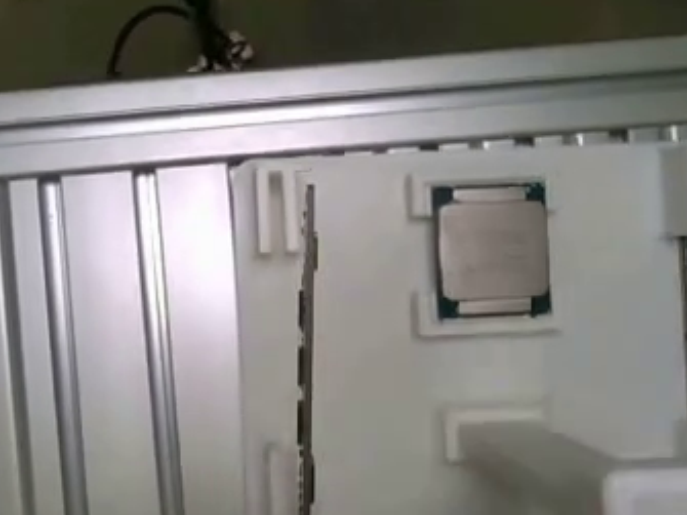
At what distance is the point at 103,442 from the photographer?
32.1 cm

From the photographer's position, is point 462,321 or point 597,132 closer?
point 462,321

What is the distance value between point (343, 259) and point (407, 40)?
0.969 meters

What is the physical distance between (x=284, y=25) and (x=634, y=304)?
3.182ft

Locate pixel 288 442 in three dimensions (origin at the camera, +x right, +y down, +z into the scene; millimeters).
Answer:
(-23, 75, 325)

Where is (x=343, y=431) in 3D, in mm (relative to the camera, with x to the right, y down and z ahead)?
(0, 70, 326)

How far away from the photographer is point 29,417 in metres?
0.318

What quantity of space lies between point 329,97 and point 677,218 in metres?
0.147

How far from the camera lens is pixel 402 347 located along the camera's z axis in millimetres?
331

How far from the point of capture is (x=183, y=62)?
1182mm

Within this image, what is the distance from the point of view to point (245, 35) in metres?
1.210

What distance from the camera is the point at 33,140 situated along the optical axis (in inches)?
12.86

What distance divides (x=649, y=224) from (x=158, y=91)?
0.209m

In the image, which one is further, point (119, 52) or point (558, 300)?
point (119, 52)

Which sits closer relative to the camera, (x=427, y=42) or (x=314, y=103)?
(x=314, y=103)

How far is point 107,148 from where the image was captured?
1.077 feet

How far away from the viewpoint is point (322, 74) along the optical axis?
0.341 metres

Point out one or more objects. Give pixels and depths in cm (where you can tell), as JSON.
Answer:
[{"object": "white holder", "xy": [380, 372], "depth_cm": 32.9}, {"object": "white post", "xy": [605, 503], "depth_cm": 19.5}, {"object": "ram", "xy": [306, 394]}, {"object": "square processor chip", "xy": [493, 255], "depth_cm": 32.5}]
